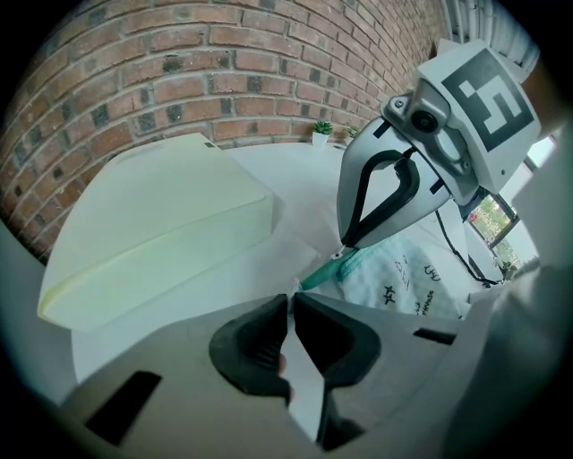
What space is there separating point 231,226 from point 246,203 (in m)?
0.02

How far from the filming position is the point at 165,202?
0.268 ft

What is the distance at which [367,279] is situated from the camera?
0.11 m

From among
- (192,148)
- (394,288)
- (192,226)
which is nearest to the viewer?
(192,226)

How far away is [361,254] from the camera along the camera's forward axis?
0.12 m

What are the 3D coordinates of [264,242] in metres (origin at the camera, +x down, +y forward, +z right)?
(0.016, 0.143, -0.025)

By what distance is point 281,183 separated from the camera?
0.23 meters

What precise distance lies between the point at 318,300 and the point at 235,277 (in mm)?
75

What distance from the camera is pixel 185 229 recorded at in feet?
0.25

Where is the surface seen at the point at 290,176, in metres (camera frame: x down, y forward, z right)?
(-0.099, 0.250, 0.005)

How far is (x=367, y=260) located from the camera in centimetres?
12.1

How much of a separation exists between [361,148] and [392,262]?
0.12 m

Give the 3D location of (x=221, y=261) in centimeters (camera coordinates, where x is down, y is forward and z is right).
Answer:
(3.2, 12.1, -6.4)

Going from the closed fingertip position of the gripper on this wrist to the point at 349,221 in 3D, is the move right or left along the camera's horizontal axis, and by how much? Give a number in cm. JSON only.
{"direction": "right", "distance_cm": 4.7}

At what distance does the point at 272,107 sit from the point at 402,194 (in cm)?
40.1

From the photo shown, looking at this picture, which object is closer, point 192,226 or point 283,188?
point 192,226

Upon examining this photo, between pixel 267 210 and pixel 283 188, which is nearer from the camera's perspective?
pixel 267 210

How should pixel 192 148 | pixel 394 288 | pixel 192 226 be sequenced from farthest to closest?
pixel 192 148, pixel 394 288, pixel 192 226

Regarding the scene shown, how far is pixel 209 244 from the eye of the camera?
0.10 metres

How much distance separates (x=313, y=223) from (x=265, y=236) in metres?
0.07

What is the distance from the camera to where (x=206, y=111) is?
0.752 ft

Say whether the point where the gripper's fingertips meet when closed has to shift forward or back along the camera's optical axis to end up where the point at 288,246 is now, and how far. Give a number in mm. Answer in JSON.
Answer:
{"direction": "forward", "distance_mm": 34}

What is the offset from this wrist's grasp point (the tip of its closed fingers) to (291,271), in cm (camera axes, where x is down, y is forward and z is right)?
(-1.2, 1.5, -0.5)

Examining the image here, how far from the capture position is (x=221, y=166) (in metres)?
0.12

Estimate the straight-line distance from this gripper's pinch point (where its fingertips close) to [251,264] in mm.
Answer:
49
